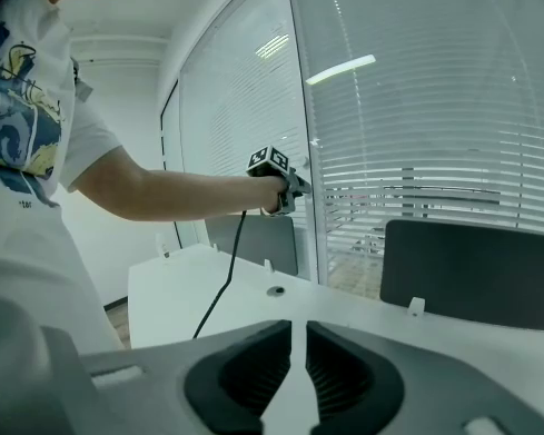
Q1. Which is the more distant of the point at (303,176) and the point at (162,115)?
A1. point at (162,115)

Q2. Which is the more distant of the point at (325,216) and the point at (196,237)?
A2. point at (196,237)

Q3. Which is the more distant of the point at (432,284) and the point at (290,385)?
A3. point at (432,284)

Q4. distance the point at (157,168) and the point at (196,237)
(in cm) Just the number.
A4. 133.7

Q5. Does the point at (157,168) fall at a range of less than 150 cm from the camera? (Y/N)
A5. N

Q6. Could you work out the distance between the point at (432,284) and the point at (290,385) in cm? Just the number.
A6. 38.2

